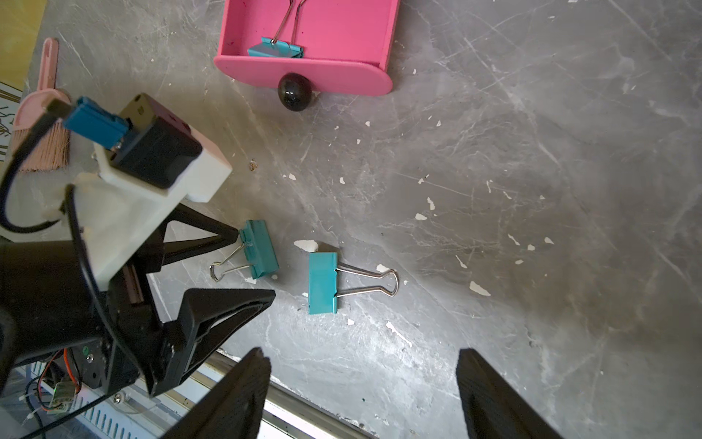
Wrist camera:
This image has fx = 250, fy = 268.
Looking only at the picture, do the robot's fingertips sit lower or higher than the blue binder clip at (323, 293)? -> In the picture, the robot's fingertips appear lower than the blue binder clip at (323, 293).
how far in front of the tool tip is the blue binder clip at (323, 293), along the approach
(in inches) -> About 4 inches, forward only.
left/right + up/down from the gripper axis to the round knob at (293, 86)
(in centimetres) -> Move the gripper 6 centimetres to the left and 9 centimetres up.
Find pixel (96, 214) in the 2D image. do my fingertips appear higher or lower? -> In the 2D image, the fingertips appear lower than pixel (96, 214).
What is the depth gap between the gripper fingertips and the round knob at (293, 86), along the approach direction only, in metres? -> Roughly 0.19 metres.
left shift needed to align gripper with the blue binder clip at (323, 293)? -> yep
